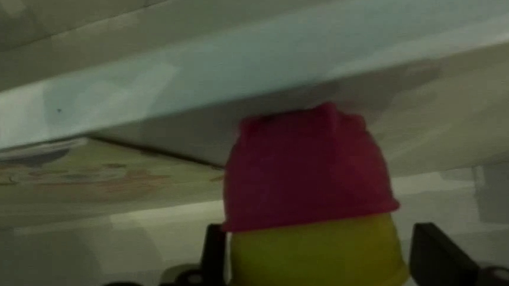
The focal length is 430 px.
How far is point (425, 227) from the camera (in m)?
0.15
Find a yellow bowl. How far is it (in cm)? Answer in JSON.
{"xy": [317, 262], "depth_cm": 13.1}
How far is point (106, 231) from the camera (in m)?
0.60
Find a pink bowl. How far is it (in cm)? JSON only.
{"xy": [310, 170], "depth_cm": 13.1}
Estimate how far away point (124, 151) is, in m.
0.16
